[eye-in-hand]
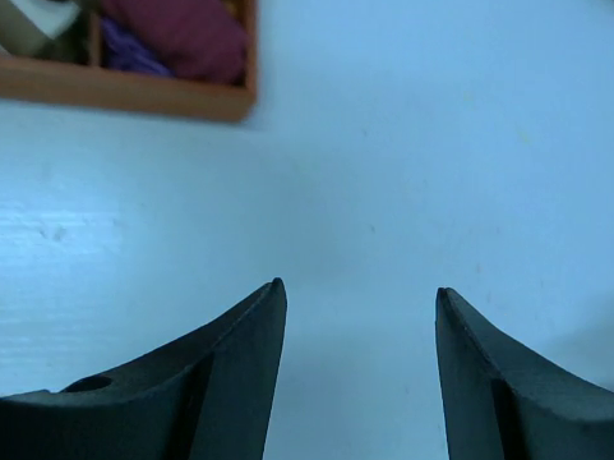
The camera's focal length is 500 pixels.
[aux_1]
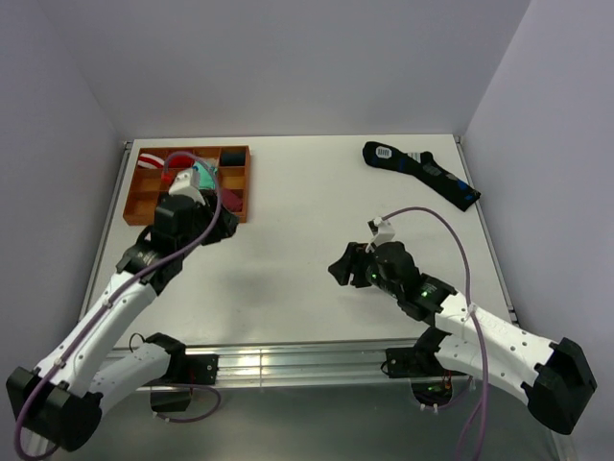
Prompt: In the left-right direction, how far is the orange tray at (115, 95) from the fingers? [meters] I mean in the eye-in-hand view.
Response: Left: 0.151 metres.

